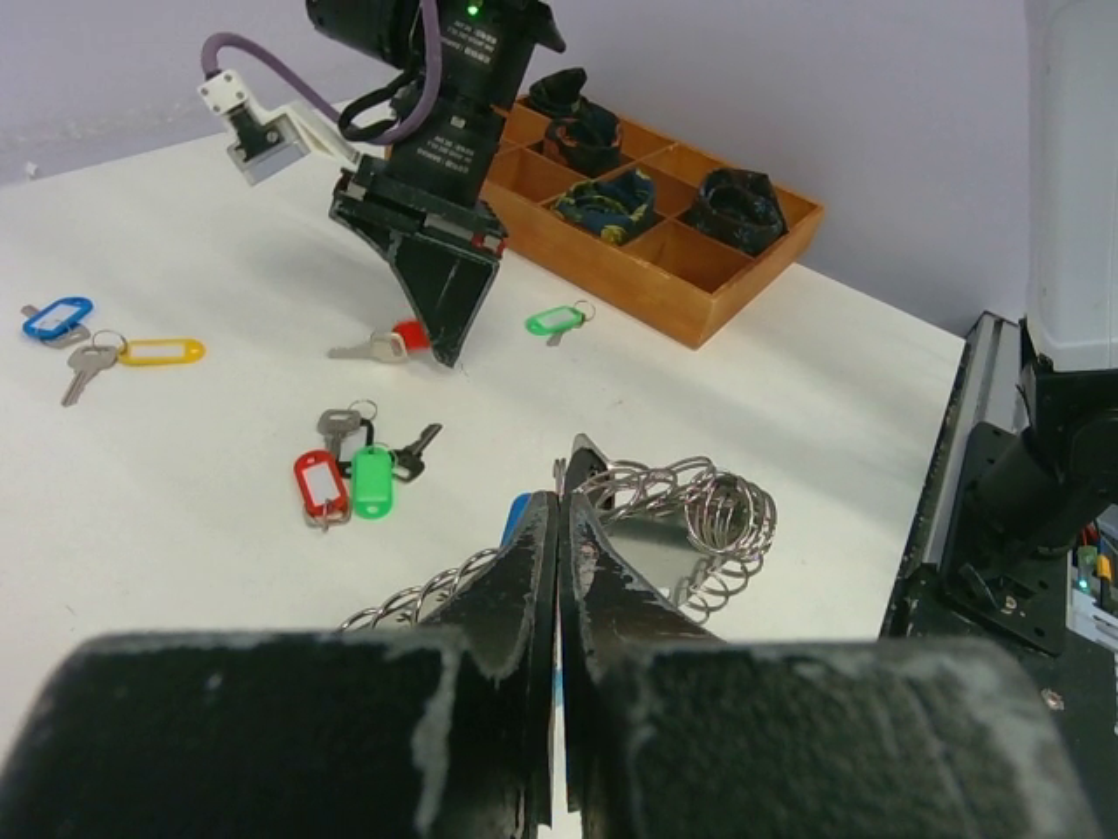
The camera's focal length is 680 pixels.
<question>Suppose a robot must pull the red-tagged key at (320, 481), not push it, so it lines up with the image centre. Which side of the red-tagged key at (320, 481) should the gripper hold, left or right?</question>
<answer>right</answer>
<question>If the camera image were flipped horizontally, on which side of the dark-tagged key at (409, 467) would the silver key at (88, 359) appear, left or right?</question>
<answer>right</answer>
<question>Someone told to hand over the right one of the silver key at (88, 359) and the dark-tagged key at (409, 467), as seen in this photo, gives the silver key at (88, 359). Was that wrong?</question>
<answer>yes</answer>
